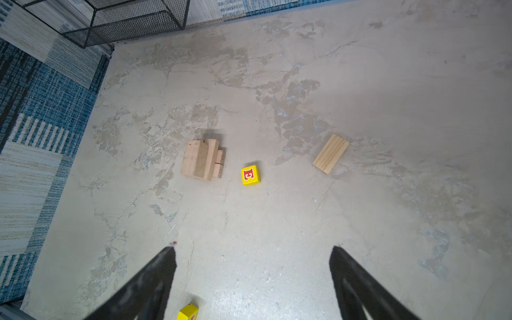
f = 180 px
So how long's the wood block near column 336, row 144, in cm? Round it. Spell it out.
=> Six centimetres
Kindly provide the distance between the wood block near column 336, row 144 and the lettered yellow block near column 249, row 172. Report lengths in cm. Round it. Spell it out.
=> Fifteen centimetres
